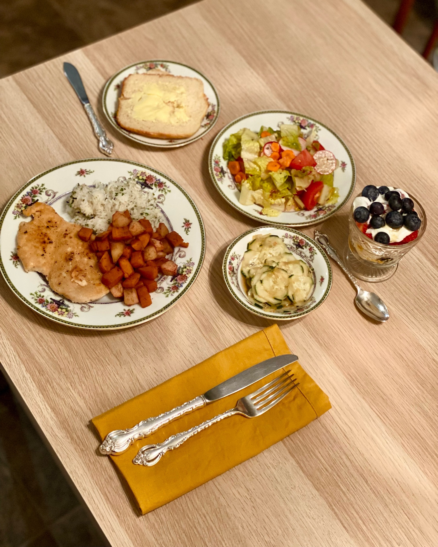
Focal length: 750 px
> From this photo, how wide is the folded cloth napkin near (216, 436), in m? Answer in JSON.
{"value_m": 0.115}
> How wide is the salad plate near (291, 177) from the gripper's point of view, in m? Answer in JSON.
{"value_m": 0.190}
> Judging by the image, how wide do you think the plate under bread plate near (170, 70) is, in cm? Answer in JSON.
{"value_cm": 16.1}
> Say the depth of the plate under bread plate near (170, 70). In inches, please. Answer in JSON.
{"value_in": 41.9}
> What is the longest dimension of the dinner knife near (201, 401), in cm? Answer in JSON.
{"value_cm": 23.4}
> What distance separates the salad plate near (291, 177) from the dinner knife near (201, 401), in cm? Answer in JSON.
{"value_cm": 32.0}
